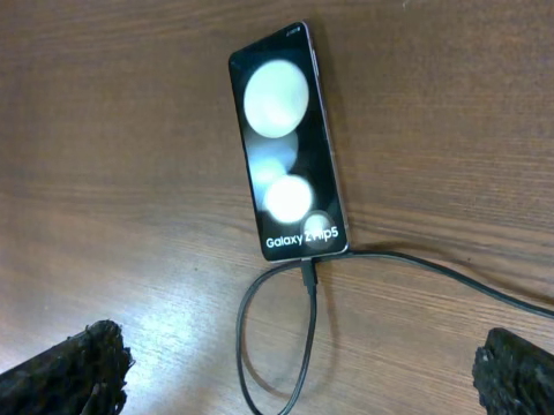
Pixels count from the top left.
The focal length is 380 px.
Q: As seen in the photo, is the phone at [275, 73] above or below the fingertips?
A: Above.
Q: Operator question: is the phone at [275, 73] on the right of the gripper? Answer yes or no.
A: No.
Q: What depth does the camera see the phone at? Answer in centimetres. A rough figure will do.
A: 27cm.
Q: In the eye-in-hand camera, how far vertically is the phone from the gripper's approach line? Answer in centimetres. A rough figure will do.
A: Up: 5cm.
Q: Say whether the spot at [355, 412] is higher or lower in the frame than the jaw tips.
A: Lower.
